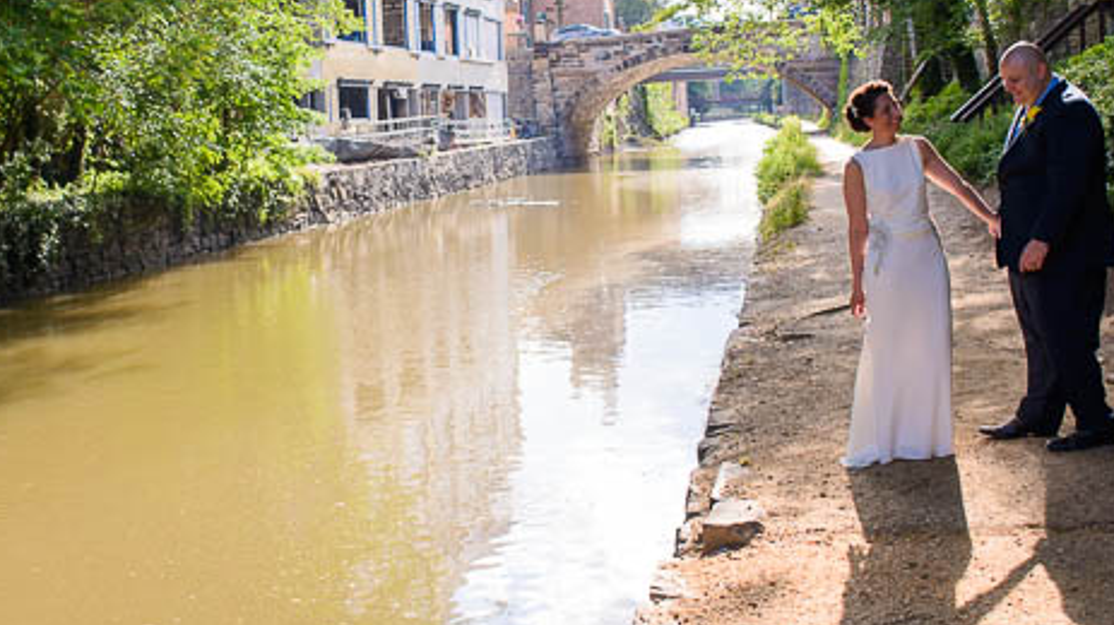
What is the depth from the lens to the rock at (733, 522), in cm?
534.4
